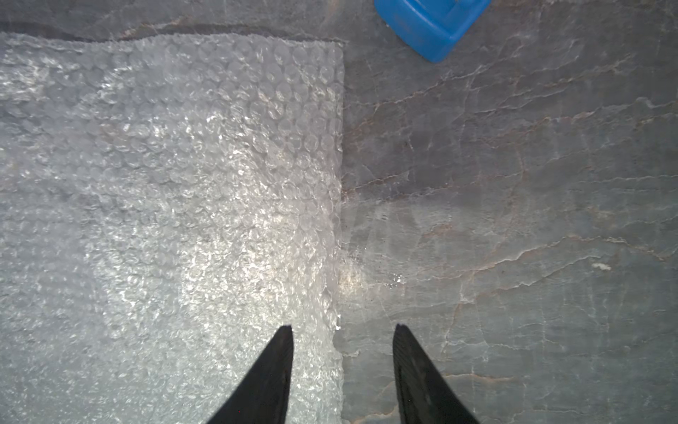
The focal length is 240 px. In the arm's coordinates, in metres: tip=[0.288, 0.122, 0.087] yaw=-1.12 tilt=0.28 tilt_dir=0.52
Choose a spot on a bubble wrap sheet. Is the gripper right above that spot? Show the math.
Bubble wrap sheet: at (170, 155)
Going straight down, the gripper lands at: (344, 260)
Gap right in the picture ≈ -0.119 m
Gap up in the picture ≈ 0.070 m
Picture right, in the arm's axes = (cos(yaw), sin(yaw)) = (cos(-1.12), sin(-1.12)) = (0.436, -0.900)
Picture up, in the arm's axes = (-sin(yaw), cos(yaw)) = (0.900, 0.436)
Move = gap right × picture right + gap up × picture up = -0.119 × (0.436, -0.900) + 0.070 × (0.900, 0.436) = (0.011, 0.138) m
New position = tip + move = (0.288, 0.122) + (0.011, 0.138) = (0.299, 0.260) m
Length of the move = √(0.011² + 0.138²) = 0.138 m
Lined up (within 0.02 m)? 0.138 ≥ 0.02, so no
